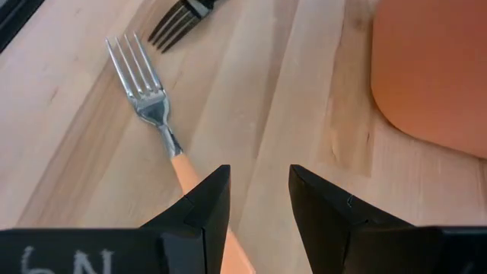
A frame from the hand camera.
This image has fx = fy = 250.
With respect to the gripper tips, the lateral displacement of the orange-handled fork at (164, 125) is 6.3 cm left.
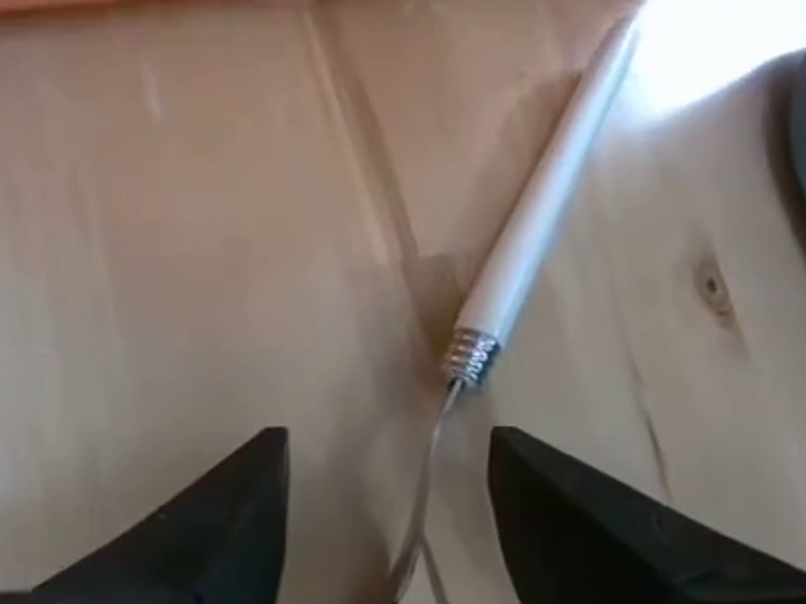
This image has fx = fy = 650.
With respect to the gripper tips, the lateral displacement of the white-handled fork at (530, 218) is 2.6 cm right.
